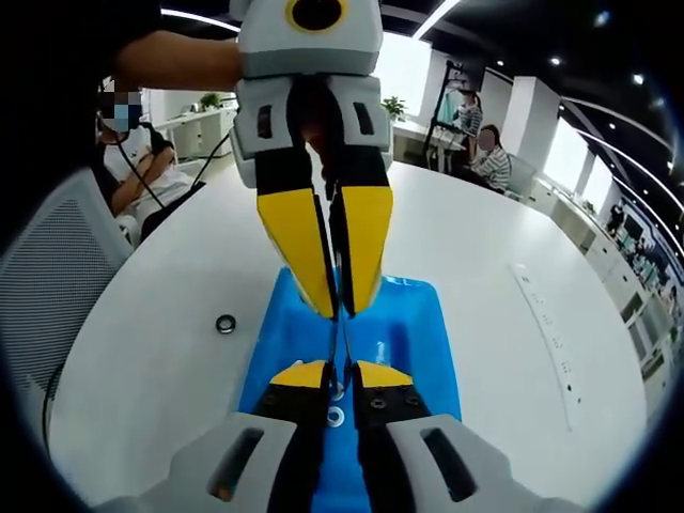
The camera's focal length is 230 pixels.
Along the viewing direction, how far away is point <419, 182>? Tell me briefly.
Roughly 53.4 cm from the viewpoint.
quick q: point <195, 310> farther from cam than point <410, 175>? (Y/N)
N
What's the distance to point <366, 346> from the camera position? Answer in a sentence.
The depth is 18.1 cm.
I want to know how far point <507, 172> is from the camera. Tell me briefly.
155.1 cm, roughly.
